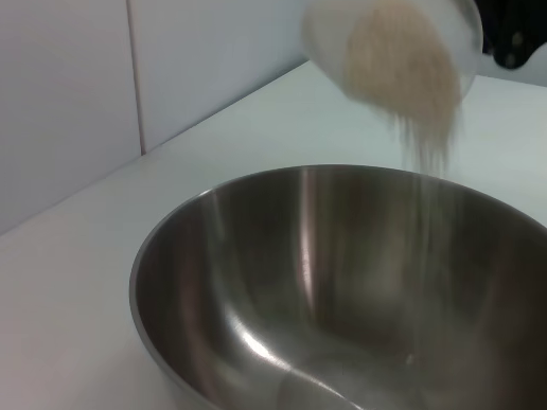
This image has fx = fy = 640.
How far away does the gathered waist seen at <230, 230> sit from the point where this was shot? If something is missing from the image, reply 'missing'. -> missing
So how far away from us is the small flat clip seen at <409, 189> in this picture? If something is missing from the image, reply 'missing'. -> missing
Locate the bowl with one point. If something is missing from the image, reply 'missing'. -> <367, 302>
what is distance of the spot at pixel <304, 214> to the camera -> 404 millimetres
